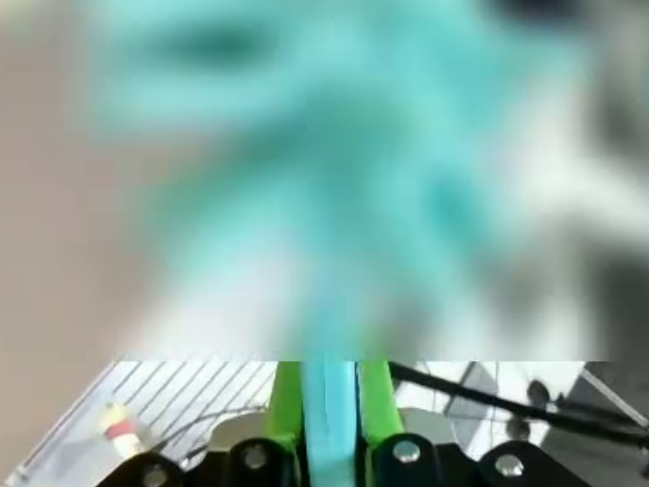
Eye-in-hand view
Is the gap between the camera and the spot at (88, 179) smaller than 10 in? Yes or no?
No.
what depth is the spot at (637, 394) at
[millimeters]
2803 mm.
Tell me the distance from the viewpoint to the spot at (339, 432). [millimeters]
108 mm.
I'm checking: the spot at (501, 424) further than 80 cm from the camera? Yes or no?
Yes.
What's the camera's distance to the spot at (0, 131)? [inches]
25 in.
